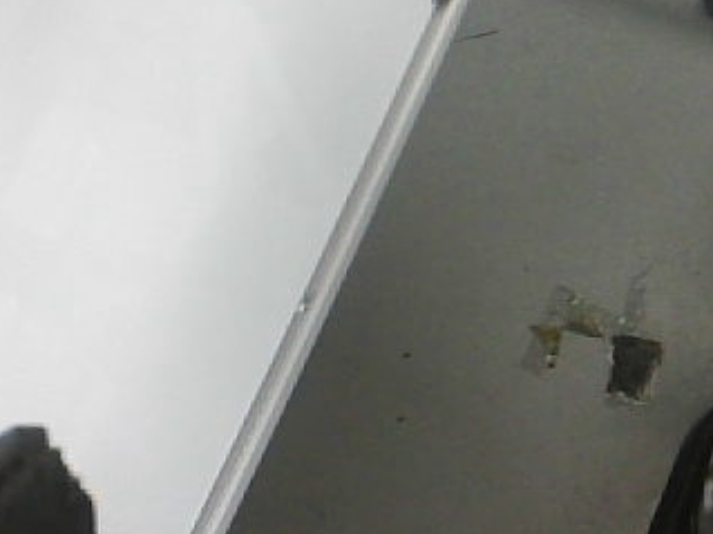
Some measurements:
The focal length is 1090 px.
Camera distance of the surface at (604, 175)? 1145 mm.
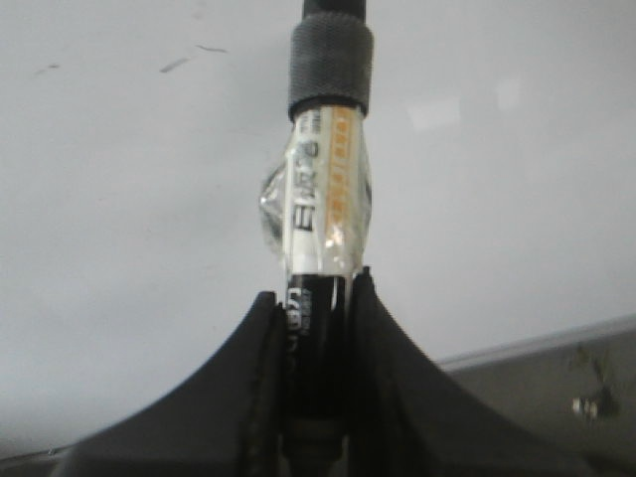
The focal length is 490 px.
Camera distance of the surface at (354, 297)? 113 mm.
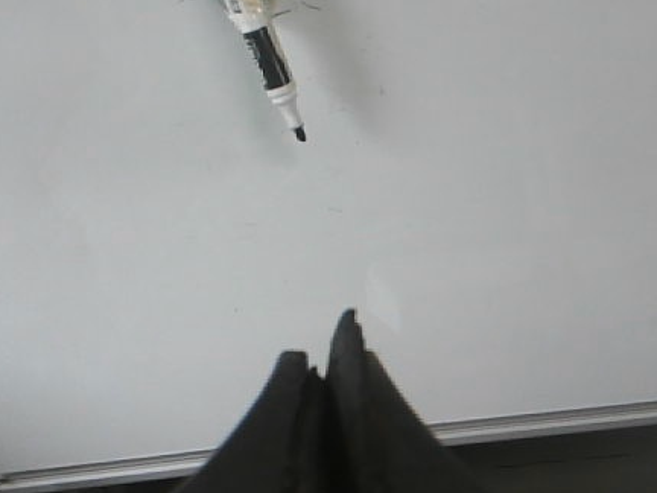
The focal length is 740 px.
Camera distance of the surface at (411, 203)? 410 mm.
